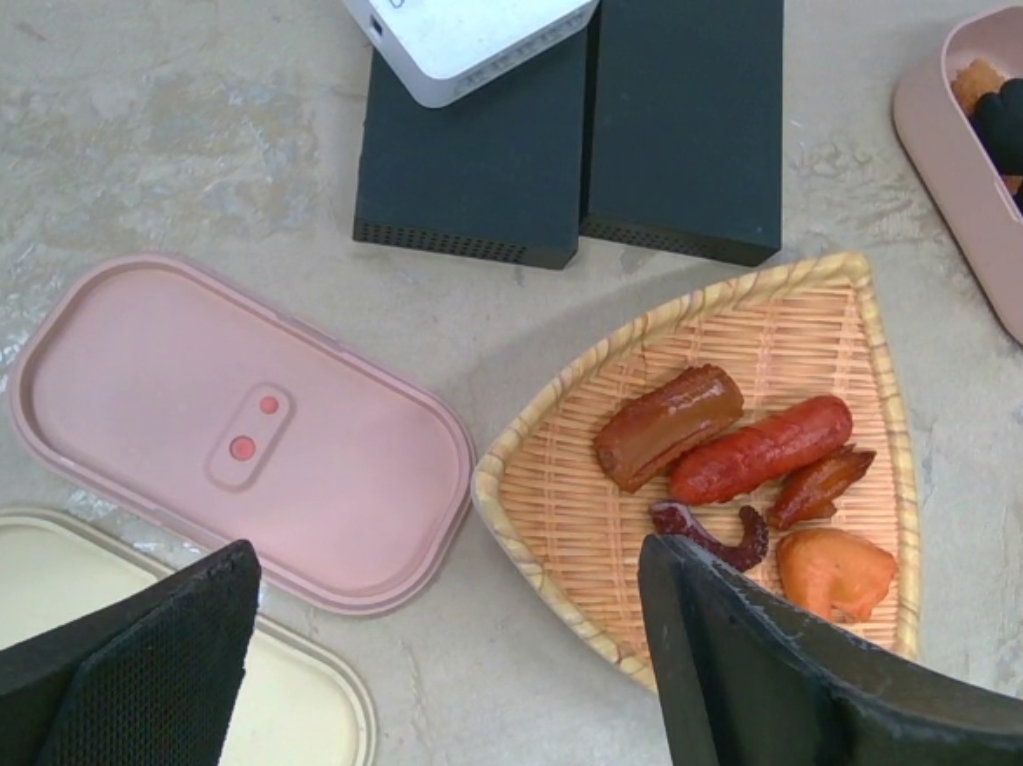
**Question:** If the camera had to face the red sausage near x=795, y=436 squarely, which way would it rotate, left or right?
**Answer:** right

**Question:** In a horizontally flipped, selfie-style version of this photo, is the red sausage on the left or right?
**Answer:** left

